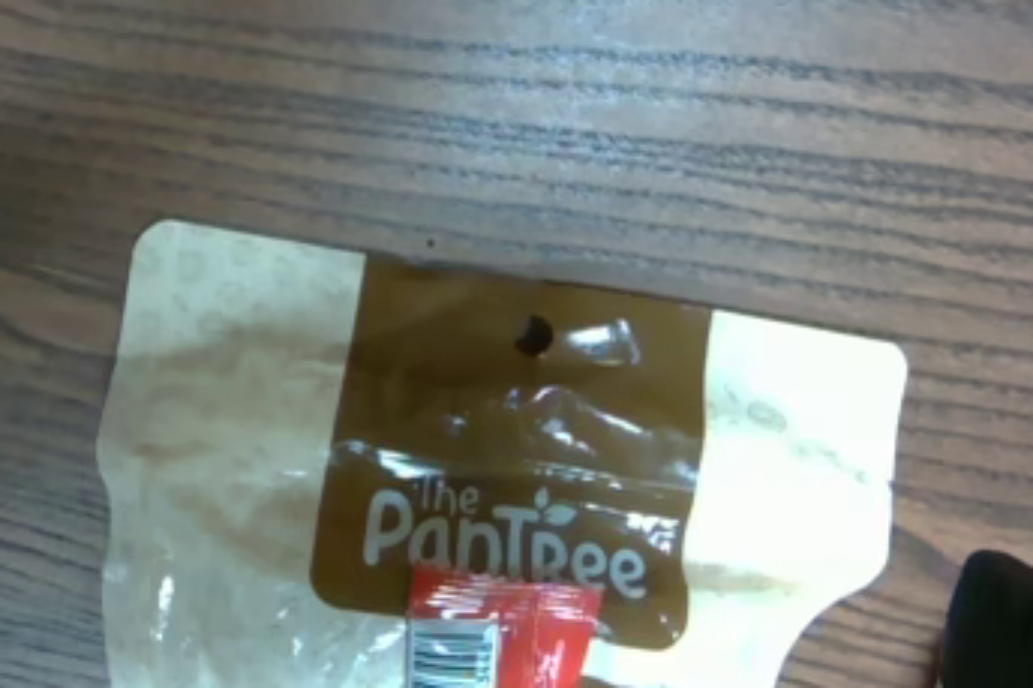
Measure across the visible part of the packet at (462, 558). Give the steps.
Real size: about 13.9 cm
Opposite edges: (109, 503), (815, 614)
Size in the image = sqrt((815 - 109)^2 + (614 - 503)^2) = 715 px
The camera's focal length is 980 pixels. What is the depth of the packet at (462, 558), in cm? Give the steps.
Depth = focal length * real size / size in the image = 980 * 13.9 / 715 = 19.1 cm
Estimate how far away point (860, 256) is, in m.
0.197
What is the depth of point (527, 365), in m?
0.185
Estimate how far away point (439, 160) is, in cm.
18.8
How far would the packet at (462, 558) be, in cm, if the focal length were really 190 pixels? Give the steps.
Depth = focal length * real size / size in the image = 190 * 13.9 / 715 = 3.7 cm
